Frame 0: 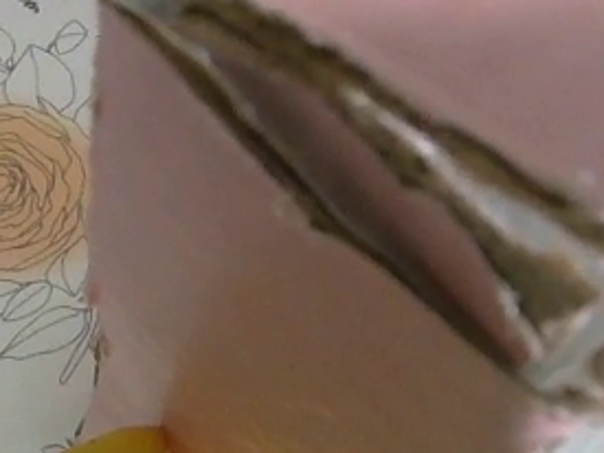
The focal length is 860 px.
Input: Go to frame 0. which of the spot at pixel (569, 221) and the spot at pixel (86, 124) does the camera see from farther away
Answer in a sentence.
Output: Of the spot at pixel (569, 221) and the spot at pixel (86, 124), the one with the larger depth is the spot at pixel (86, 124).
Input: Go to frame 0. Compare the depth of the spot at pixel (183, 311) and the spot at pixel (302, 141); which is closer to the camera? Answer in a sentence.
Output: Looking at the spot at pixel (183, 311) and the spot at pixel (302, 141), the camera sits closer to the spot at pixel (302, 141).
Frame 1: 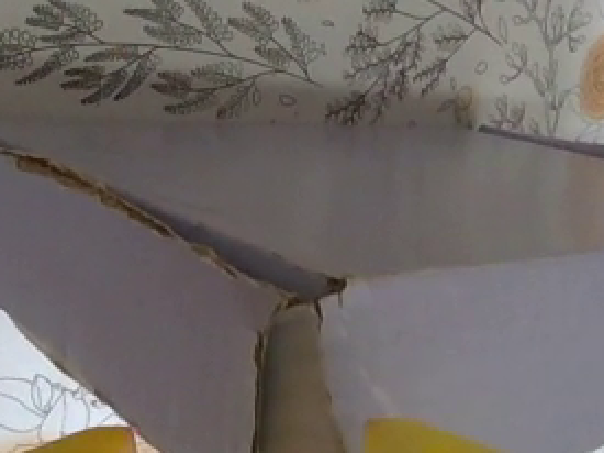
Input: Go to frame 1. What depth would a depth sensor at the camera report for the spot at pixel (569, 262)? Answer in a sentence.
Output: Along the camera's viewing axis, the spot at pixel (569, 262) is 12.9 centimeters out.
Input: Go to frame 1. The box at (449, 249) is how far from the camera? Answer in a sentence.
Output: Measured from the camera, the box at (449, 249) is 12.1 centimeters away.
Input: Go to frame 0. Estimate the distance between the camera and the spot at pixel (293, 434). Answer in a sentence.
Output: In camera coordinates, the spot at pixel (293, 434) has a depth of 6.8 centimeters.
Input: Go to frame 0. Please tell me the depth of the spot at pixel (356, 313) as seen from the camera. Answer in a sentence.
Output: The z-distance from the camera to the spot at pixel (356, 313) is 5.3 centimeters.
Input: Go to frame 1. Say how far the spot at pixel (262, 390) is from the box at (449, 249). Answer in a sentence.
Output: The real-world distance between the spot at pixel (262, 390) and the box at (449, 249) is approximately 3.6 centimeters.
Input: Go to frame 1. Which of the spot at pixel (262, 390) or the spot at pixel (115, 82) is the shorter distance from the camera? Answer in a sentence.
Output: Between the spot at pixel (262, 390) and the spot at pixel (115, 82), the one that comes first in depth is the spot at pixel (262, 390).
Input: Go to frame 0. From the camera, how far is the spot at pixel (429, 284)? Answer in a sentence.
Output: Seen from the camera, the spot at pixel (429, 284) lies at a depth of 4.8 centimeters.
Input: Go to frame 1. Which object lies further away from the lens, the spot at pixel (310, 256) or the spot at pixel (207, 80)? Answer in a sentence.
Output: Between the spot at pixel (310, 256) and the spot at pixel (207, 80), the more distant from the lens is the spot at pixel (207, 80).
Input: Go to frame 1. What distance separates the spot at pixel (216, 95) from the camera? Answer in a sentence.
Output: The spot at pixel (216, 95) appears at a camera distance of 24.5 centimeters.
